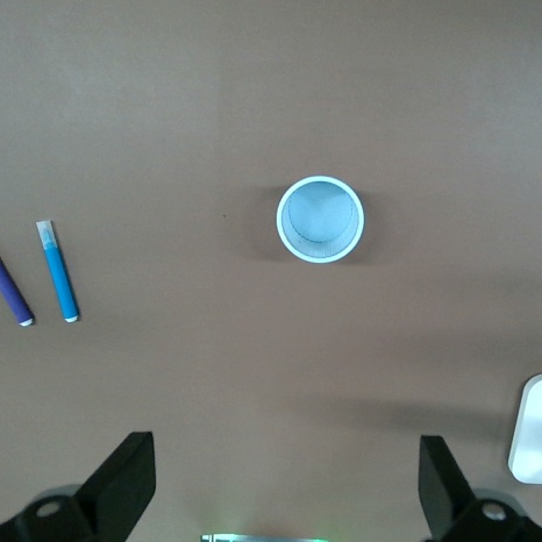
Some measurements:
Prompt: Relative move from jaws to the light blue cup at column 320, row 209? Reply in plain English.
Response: I'd say 1.3 cm right, 10.1 cm up and 40.3 cm forward.

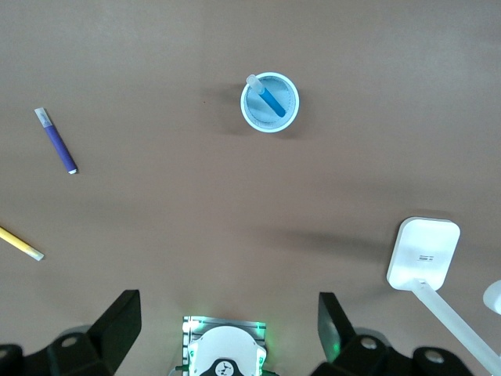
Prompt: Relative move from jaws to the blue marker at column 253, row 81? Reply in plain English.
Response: I'd say 1.5 cm right, 18.5 cm up and 31.0 cm forward.

